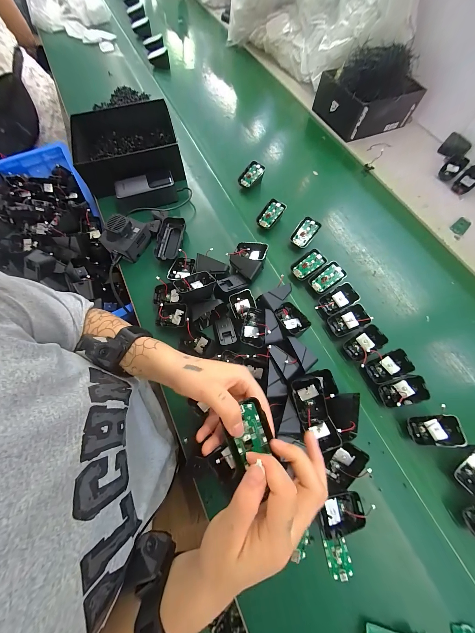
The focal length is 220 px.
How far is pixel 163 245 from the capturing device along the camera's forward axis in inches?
19.22

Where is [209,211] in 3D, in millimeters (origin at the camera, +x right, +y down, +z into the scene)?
(-69, -255, 536)

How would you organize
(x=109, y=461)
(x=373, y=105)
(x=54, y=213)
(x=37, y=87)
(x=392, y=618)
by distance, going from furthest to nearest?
(x=37, y=87) → (x=373, y=105) → (x=54, y=213) → (x=392, y=618) → (x=109, y=461)

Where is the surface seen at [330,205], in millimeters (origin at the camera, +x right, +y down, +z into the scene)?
(361, -434, 861)

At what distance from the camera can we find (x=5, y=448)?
0.142 metres

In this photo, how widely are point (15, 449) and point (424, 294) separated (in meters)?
0.715

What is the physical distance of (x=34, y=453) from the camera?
0.518 feet

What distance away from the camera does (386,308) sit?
18.09 inches

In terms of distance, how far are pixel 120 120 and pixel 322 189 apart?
0.705 metres

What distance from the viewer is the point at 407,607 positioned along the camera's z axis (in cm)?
29.3

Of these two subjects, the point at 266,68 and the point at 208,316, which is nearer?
the point at 208,316

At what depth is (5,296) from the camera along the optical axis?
209 millimetres

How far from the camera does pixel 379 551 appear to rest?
312 mm

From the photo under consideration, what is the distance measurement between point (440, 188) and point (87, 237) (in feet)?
3.010

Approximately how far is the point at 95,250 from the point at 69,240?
55mm

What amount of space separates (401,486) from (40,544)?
440mm

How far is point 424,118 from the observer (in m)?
0.672

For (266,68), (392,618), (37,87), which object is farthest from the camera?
(266,68)

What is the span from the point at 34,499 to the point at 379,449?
43.4cm

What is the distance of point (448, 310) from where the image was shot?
500 millimetres

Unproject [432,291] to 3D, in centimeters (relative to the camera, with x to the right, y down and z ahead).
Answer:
(45.5, -5.9, 51.5)

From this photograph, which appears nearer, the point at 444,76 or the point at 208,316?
the point at 208,316

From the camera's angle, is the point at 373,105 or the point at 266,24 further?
the point at 266,24
